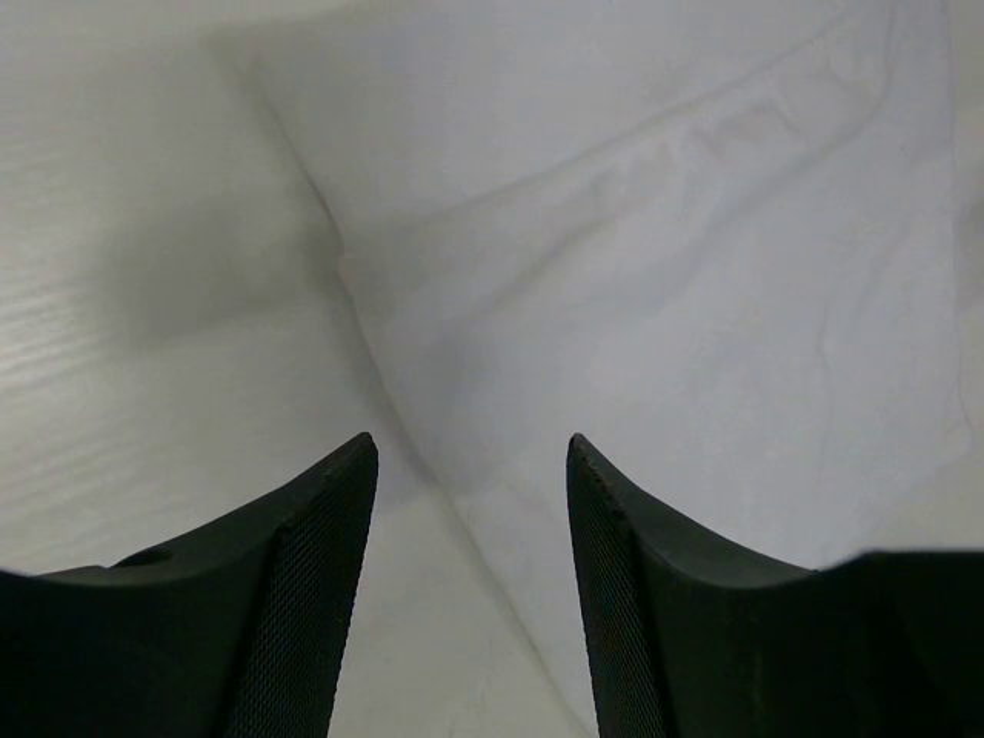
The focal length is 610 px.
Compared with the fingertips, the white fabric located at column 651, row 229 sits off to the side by 2.8 inches right.
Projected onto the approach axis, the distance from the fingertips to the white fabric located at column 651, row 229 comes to 4.8 inches.
